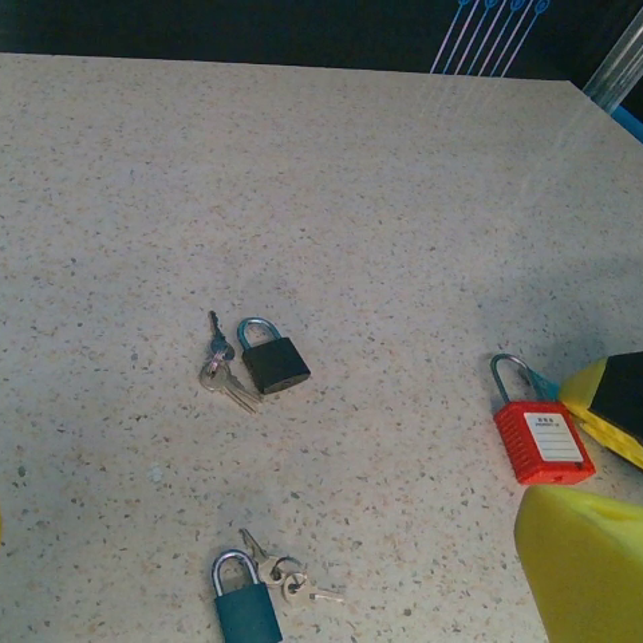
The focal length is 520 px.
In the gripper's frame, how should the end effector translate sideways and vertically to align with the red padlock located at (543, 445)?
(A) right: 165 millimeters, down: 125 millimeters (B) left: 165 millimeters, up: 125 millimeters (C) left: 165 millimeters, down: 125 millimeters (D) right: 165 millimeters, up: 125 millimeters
(A)
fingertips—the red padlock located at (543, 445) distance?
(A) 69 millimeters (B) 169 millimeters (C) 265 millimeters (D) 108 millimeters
(C)
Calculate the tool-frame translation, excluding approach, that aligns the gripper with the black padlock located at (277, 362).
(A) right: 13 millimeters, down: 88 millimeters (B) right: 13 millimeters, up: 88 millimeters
(A)
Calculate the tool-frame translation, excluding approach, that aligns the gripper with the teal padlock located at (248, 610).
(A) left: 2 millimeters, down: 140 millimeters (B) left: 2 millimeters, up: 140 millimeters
(A)
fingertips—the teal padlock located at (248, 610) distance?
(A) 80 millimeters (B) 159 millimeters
(B)
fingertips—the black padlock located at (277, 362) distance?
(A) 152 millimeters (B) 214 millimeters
(B)
